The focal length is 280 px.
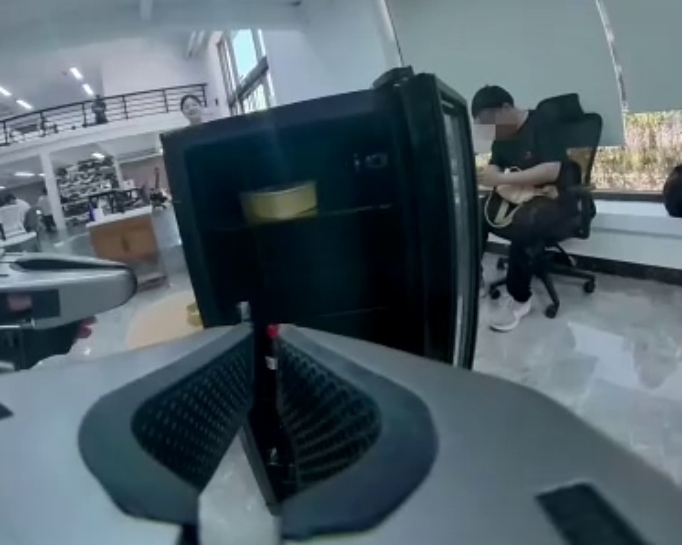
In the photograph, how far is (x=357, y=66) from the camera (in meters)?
2.320

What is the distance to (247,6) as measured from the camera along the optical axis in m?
1.966

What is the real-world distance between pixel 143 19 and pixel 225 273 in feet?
9.791

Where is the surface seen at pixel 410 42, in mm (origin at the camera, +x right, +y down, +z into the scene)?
(744, -1923, 1946)

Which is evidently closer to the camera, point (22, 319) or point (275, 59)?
point (22, 319)

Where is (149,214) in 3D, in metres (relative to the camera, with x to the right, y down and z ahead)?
(-1.523, -0.401, 1.831)

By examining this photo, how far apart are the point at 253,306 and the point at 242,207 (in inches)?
8.11

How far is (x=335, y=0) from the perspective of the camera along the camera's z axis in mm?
2005

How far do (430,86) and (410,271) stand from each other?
0.246m

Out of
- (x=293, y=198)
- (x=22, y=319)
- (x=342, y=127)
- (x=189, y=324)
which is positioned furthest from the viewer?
(x=189, y=324)

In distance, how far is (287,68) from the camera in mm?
2948

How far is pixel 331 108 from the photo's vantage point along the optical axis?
299mm

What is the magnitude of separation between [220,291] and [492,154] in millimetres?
1555

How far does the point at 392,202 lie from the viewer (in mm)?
402

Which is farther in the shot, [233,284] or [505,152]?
[505,152]

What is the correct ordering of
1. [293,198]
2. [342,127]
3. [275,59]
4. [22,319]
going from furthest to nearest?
[275,59]
[293,198]
[342,127]
[22,319]

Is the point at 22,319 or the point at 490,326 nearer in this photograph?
the point at 22,319

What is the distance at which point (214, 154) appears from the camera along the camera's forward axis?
0.353 meters

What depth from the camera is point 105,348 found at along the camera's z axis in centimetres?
136.0

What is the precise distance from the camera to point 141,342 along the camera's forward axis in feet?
2.569

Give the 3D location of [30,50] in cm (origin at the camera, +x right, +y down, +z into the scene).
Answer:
(-275.2, -187.7, 91.1)

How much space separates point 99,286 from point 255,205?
33.0cm

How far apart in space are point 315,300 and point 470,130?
0.479m
